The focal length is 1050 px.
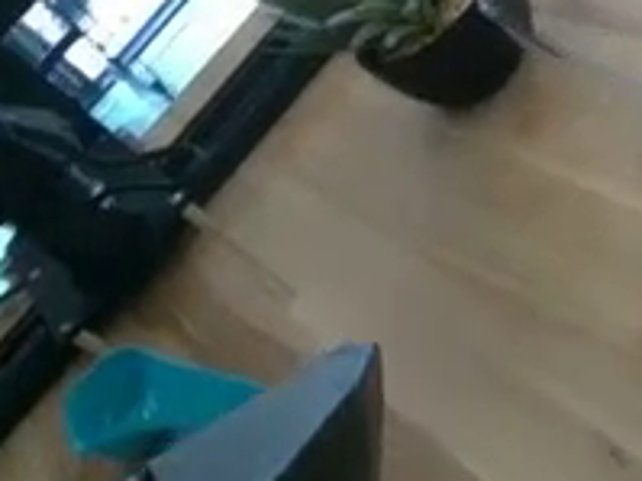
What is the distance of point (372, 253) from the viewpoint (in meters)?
0.578

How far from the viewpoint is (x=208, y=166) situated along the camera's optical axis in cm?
75.6

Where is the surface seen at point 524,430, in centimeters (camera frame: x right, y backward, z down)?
(8.4, -42.4, 7.8)

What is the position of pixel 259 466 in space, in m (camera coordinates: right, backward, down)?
(-0.004, -0.077, 0.016)

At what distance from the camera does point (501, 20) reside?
561 millimetres

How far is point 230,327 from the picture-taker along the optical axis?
0.634 meters

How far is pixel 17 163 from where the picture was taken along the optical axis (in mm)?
689

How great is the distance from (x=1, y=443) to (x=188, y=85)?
0.995 ft

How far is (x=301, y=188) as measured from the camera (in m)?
0.675

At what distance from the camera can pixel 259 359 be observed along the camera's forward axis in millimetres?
591

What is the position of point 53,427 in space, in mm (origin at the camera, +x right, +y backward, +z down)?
(-164, -713, 118)

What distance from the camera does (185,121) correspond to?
32.74 inches

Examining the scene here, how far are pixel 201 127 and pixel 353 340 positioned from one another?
297 mm

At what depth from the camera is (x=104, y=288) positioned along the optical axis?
2.453 ft
